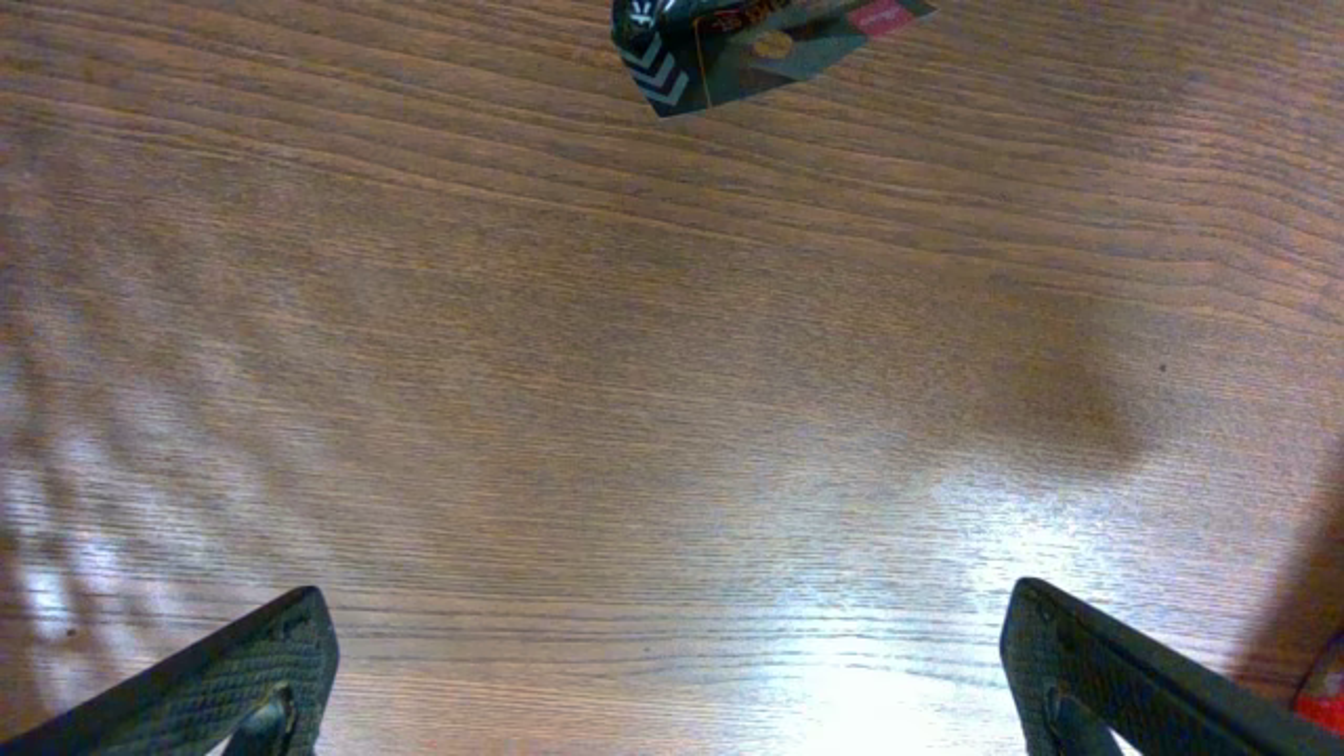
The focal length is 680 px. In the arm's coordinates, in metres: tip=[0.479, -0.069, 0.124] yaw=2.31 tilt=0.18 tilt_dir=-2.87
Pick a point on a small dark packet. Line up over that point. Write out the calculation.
Small dark packet: at (710, 51)
Where the gripper would land: (638, 364)
Gap right in the picture ~ 0.018 m
Gap up in the picture ~ 0.089 m
Picture right, in the arm's axes = (cos(yaw), sin(yaw)) = (cos(2.31), sin(2.31)) = (-0.674, 0.739)
Picture up, in the arm's axes = (-sin(yaw), cos(yaw)) = (-0.739, -0.674)
Move = gap right * picture right + gap up * picture up = 0.018 * (-0.674, 0.739) + 0.089 * (-0.739, -0.674) = (-0.078, -0.047) m
Target = tip + move = (0.479, -0.069) + (-0.078, -0.047) = (0.401, -0.116) m
Distance to move = sqrt((-0.078)**2 + (-0.047)**2) = 0.091 m
Already lined up (within 0.02 m)? 0.091 >= 0.02, so no
